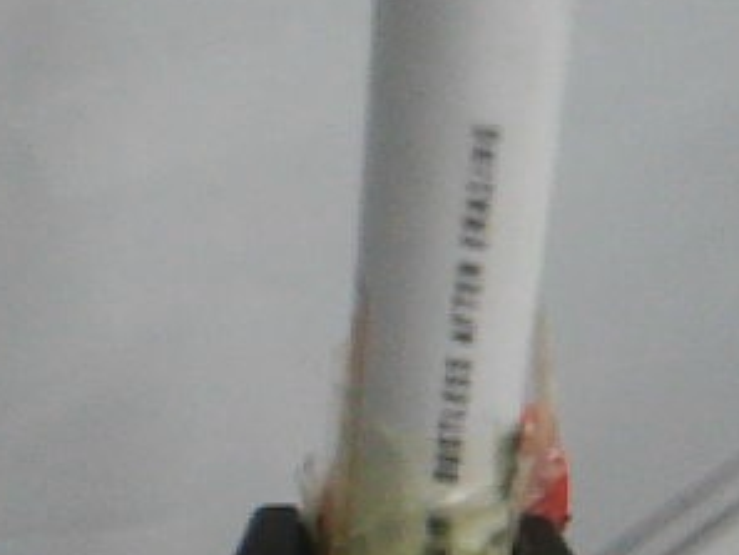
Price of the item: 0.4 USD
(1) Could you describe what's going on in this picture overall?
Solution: A white cylindrical object with dark lettering along its side stands out against a plain pale grey background. Clear, crinkly material with a bit of red surrounds its lower part, and dark gripper tips show at the bottom edge. The picture is rather blurry.
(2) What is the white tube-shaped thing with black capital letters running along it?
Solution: It looks like a marker pen, though only part of it is in view.
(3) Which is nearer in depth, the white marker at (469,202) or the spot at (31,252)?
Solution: the white marker at (469,202)
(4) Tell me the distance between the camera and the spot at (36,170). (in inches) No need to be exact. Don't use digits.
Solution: six inches
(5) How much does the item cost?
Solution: 0.4 USD
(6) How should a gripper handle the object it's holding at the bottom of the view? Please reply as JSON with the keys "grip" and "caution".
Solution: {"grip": "Hold it firmly but gently from both sides of its rounded body", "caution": "Avoid squeezing too hard or letting it roll or slip"}
